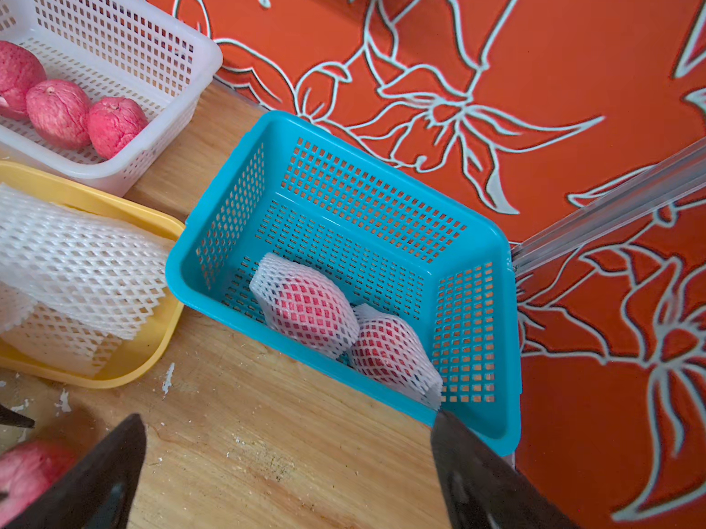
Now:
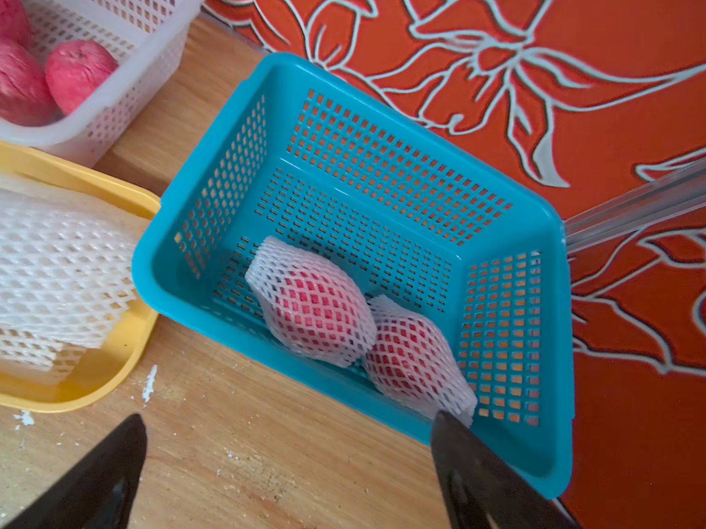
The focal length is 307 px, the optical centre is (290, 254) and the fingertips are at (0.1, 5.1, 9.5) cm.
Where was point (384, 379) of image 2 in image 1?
[366, 370]
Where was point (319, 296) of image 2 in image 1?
[310, 297]
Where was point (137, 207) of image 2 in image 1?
[160, 230]
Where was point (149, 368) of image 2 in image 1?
[168, 365]
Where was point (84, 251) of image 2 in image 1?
[128, 257]
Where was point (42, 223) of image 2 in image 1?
[98, 235]
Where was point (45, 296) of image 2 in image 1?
[99, 290]
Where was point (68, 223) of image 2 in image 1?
[116, 235]
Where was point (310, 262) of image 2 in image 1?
[302, 271]
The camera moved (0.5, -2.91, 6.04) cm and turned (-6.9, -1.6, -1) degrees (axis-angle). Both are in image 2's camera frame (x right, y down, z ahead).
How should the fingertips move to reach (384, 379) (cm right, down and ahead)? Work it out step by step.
Match in image 1: (366, 370)
Lens distortion: small
Without the rotation = (366, 370) rotated by (6.9, 1.6, 1) degrees = (370, 331)
Shift in y = 331 - 379 = -48 px
Pixels from centre = 331 - 254 = 77 px
Depth = (focal length * move down - pixels from centre * move ahead) / shift = (307 * (-2.91) - 77 * 6.04) / (-48) = (-893.37 - 465.08) / (-48) = -1358.45 / (-48) = 28.3 cm
Right of the camera: about 8.7 cm
Down from the camera: about 10.8 cm
From the fingertips = (right, down, depth) - fingertips = (8.7, 10.8, 28.3) - (0.1, 5.1, 9.5) = (8.6, 5.7, 18.8) cm
Between the fingers? no
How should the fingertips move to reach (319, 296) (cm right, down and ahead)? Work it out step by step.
Match in image 1: (310, 297)
Lens distortion: small
Without the rotation = (310, 297) rotated by (6.9, 1.6, 1) degrees = (318, 260)
Shift in y = 260 - 296 = -36 px
Pixels from centre = 260 - 254 = 6 px
Depth = (focal length * move down - pixels from centre * move ahead) / shift = (307 * (-2.91) - 6 * 6.04) / (-36) = (-893.37 - 36.24) / (-36) = -929.61 / (-36) = 25.8 cm
Right of the camera: about 2.4 cm
Down from the camera: about 3.3 cm
From the fingertips = (right, down, depth) - fingertips = (2.4, 3.3, 25.8) - (0.1, 5.1, 9.5) = (2.3, -1.8, 16.3) cm
Between the fingers? no
